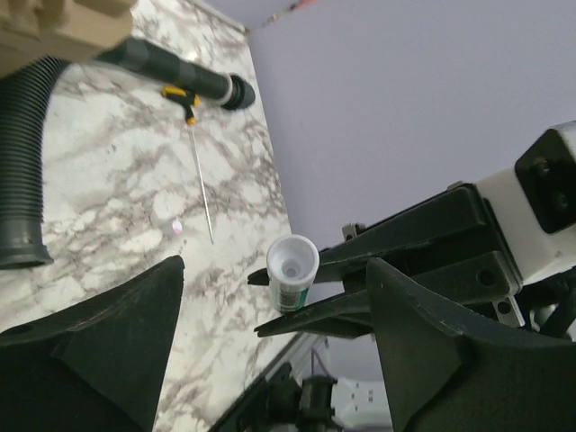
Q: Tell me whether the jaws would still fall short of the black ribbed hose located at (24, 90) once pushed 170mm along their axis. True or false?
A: true
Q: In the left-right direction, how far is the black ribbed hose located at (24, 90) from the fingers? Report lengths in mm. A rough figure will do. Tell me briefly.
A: Estimate: 242mm to the left.
